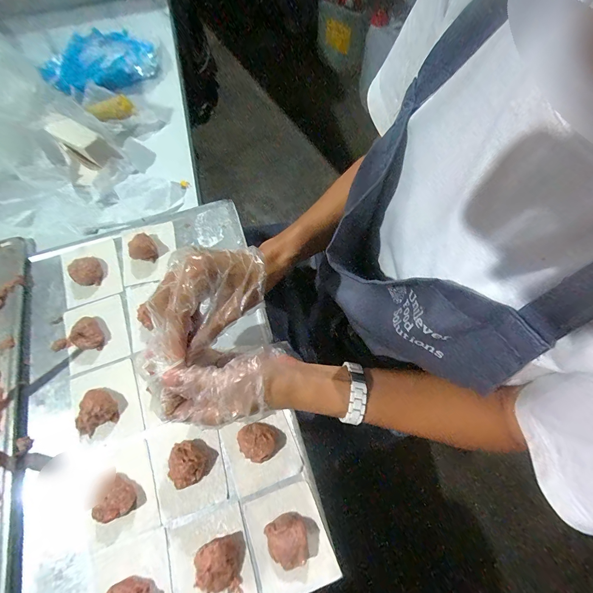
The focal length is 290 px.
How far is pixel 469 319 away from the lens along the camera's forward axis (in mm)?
185

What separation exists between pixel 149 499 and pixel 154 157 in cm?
47.9

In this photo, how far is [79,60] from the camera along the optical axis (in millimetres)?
522

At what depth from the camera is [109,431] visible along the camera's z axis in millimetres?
325

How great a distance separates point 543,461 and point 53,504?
45.0 centimetres

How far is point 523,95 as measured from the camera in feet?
0.504

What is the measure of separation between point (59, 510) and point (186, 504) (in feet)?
0.438

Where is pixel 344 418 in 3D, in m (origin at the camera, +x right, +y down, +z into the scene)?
(0.043, 0.109, 0.261)

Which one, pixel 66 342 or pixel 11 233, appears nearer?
pixel 66 342

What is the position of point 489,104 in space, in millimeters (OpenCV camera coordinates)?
(112, -111, 170)

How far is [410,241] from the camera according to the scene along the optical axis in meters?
0.237

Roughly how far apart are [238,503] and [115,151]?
0.497 m

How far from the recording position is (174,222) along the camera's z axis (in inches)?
16.32

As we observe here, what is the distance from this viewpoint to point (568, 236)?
0.143 metres

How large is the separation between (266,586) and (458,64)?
17.29 inches

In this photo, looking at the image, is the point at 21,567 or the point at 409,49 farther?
the point at 21,567

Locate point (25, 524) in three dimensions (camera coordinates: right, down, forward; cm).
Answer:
(-27.8, 23.4, 30.1)

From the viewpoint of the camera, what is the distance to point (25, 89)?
36.8cm

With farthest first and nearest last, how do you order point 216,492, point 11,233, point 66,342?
point 11,233, point 66,342, point 216,492

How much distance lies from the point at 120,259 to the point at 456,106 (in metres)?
0.407

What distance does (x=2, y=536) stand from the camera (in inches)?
11.52

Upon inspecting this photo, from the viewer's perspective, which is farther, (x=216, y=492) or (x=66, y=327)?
(x=66, y=327)

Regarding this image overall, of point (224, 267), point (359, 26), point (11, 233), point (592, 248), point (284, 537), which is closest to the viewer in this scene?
point (592, 248)
